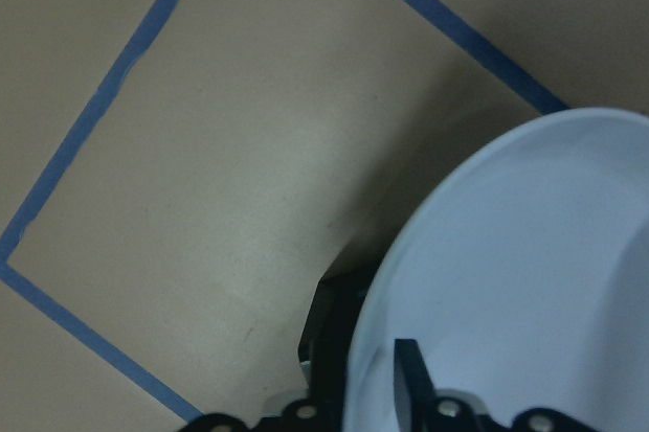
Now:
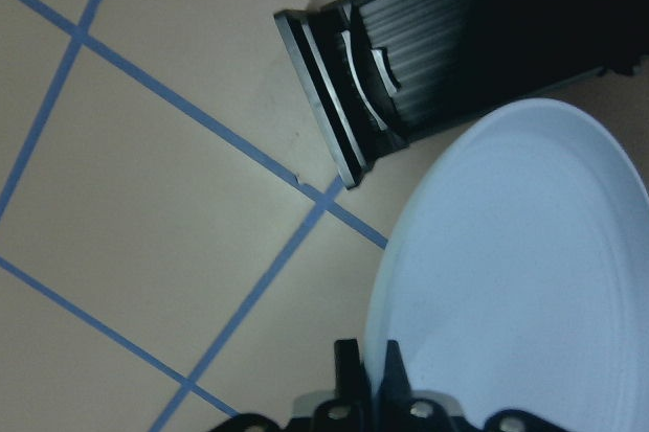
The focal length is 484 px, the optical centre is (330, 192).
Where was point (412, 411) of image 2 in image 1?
on the gripper
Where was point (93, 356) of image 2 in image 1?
out of view
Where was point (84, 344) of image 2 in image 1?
out of view
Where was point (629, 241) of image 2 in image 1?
out of view
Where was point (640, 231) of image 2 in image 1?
out of view
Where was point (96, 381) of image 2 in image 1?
out of view
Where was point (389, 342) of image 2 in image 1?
on the gripper
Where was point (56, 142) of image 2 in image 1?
out of view
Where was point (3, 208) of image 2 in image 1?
out of view
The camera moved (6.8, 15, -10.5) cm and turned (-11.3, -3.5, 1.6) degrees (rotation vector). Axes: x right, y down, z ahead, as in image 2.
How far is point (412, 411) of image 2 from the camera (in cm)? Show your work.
In image 1: it moves with the camera, so can't triangulate
Depth by eye ≈ 11.3 cm
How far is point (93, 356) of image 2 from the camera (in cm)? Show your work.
In image 1: out of view, so can't triangulate
Depth by eye ≈ 48.8 cm
